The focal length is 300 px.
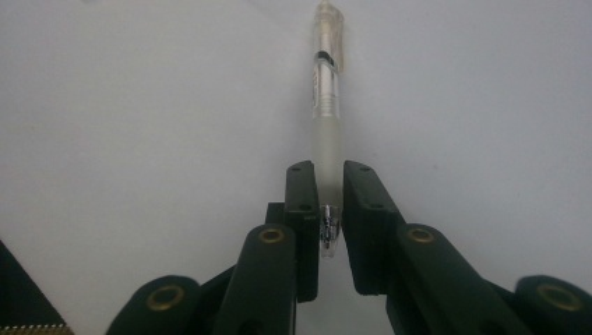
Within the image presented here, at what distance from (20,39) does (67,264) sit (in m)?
0.131

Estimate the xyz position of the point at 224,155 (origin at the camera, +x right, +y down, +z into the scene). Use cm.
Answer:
(-3.5, -0.6, 14.8)

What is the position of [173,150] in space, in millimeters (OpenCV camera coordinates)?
(-60, -8, 149)

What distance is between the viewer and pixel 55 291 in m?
0.127

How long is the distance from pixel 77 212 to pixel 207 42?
10.9 centimetres

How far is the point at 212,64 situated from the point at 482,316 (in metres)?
0.161

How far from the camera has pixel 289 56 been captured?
0.168 m

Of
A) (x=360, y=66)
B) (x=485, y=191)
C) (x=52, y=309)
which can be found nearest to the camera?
(x=52, y=309)

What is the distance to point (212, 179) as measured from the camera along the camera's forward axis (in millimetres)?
144

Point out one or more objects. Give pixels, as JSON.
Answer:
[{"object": "clear ballpoint pen", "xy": [326, 90]}]

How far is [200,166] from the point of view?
0.146m

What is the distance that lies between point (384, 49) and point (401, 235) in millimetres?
133

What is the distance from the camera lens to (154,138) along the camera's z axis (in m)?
0.151

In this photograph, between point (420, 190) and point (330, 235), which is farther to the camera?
point (420, 190)

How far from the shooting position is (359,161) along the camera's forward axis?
0.148 meters

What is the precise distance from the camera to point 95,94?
0.520ft

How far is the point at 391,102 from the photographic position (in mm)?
159

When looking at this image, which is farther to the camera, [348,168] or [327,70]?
[327,70]
